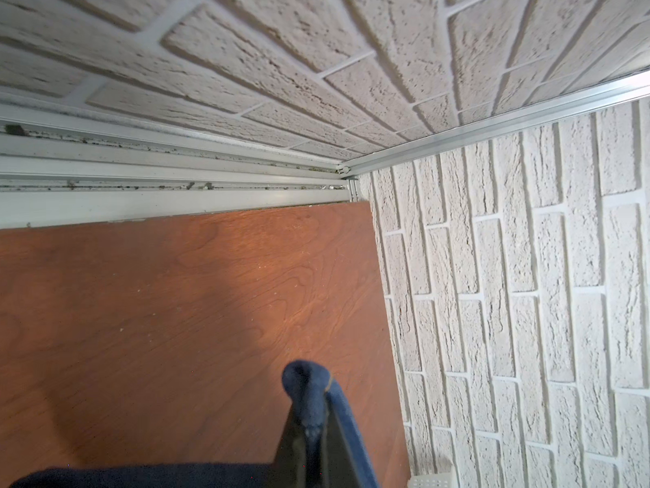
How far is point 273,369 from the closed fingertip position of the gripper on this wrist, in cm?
21.9

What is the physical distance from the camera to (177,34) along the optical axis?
14.9 cm

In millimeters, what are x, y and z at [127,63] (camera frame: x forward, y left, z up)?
(162, 119, 102)

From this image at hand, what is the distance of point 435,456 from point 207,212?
786mm

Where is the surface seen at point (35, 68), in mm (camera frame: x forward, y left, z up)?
(149, 163, 93)

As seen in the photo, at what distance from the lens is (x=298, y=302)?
1.151ft

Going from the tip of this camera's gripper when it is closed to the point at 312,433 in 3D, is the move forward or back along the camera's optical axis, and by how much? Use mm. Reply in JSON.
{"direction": "back", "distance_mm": 19}

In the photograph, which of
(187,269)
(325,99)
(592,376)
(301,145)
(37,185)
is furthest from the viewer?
(592,376)

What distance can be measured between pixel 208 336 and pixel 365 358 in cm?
37.0

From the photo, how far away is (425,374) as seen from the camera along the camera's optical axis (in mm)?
667

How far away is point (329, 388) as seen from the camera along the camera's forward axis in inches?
3.36

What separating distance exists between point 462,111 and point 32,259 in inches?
19.80

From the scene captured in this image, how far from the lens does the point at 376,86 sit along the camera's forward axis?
268mm

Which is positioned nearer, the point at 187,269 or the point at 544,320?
the point at 187,269

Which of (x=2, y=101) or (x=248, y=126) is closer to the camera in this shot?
(x=2, y=101)

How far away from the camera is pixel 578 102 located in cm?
46.0

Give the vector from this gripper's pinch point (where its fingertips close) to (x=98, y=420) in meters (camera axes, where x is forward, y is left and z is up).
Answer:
(0.060, 0.130, -0.044)

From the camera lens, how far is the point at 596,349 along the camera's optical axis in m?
0.523

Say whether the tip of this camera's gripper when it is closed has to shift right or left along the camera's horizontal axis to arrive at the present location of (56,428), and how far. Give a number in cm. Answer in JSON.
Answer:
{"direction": "left", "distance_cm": 13.9}

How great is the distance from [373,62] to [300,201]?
22.6 cm

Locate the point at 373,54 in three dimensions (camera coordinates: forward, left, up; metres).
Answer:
(0.210, -0.035, 0.131)

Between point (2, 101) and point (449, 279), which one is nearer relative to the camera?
point (2, 101)

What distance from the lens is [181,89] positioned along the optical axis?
202 millimetres

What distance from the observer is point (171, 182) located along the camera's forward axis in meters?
0.244

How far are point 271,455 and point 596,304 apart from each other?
0.605 metres

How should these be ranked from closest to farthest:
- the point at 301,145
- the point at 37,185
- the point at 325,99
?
the point at 37,185, the point at 325,99, the point at 301,145

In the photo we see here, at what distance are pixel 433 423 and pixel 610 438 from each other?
319mm
